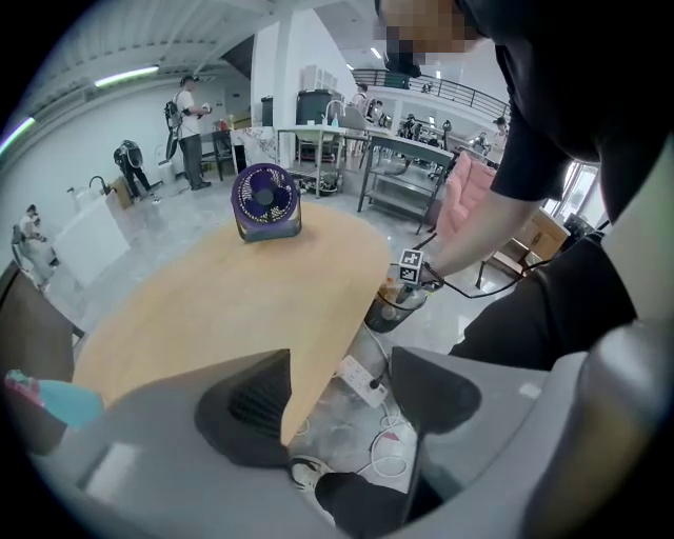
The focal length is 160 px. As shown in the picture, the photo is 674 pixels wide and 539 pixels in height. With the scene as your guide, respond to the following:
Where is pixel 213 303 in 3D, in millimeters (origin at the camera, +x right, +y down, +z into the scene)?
(-237, 59, 254)

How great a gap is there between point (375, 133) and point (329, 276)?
140.4 cm

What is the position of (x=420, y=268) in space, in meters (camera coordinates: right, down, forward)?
(0.239, -0.010, 0.431)

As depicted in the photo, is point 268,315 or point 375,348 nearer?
point 268,315

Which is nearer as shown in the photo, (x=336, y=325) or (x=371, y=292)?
(x=336, y=325)

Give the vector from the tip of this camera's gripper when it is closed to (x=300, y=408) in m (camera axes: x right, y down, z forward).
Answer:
(-0.057, 0.126, 0.058)

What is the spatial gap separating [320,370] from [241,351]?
125 millimetres

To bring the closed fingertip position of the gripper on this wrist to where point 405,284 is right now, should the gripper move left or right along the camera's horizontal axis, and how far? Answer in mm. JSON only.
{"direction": "right", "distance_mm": 212}

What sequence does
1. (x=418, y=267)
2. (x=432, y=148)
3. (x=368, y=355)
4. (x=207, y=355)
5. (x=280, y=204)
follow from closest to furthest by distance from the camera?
(x=207, y=355) < (x=280, y=204) < (x=418, y=267) < (x=368, y=355) < (x=432, y=148)

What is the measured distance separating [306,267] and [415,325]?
2.302 ft

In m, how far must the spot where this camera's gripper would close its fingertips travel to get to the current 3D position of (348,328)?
0.155

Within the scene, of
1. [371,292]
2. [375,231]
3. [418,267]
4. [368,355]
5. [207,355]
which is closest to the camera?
[207,355]

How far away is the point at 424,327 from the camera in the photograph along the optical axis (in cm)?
76.5

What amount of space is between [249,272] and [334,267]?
0.619 ft

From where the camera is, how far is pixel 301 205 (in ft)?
1.859

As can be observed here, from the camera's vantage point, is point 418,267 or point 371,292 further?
point 418,267

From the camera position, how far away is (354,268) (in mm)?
363

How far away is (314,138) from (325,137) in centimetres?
12.5

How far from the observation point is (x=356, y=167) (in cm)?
191.7

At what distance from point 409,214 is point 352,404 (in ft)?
5.994

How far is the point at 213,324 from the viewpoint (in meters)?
0.227

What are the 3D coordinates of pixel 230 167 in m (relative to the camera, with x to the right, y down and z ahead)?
(-2.236, -2.172, 2.569)

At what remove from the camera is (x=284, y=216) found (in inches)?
14.55

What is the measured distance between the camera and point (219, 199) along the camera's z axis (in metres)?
1.620

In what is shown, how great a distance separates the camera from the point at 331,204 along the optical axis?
168.5 centimetres

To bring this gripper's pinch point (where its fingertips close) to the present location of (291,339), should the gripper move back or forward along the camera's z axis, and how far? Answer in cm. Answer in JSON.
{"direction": "forward", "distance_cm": 12.5}

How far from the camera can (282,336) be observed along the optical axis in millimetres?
236
